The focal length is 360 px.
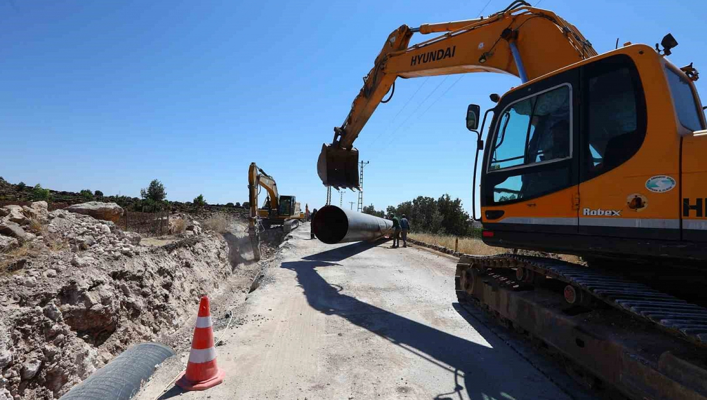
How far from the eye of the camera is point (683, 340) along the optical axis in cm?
249

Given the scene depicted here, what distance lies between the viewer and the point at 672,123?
9.16 feet

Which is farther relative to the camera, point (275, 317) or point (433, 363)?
point (275, 317)

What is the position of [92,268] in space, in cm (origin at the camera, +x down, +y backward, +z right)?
(120, -632, -458)

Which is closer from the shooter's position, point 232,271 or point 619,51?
point 619,51

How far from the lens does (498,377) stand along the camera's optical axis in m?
3.46

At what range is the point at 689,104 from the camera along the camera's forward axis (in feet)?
10.9

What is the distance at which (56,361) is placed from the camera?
489 cm

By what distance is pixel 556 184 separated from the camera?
353 centimetres

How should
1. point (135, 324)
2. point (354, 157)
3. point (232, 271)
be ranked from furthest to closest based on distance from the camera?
point (232, 271) → point (354, 157) → point (135, 324)

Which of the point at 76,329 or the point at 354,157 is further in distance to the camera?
the point at 354,157

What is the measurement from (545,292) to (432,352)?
1398 millimetres

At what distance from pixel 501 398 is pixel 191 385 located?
2691mm

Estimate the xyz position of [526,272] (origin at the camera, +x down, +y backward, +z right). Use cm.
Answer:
(81, -405, 194)

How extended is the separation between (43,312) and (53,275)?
775 mm

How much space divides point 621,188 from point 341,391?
2.94m

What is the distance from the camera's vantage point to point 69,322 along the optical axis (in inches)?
212

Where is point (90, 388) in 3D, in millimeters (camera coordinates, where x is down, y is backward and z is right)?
(1803, -3451, -2515)

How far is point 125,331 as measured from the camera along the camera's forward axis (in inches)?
255

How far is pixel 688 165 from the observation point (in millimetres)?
2604

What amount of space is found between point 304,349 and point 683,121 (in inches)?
166

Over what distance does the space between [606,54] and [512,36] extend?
2161 mm

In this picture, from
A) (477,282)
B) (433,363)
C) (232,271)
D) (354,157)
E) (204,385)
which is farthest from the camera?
(232,271)
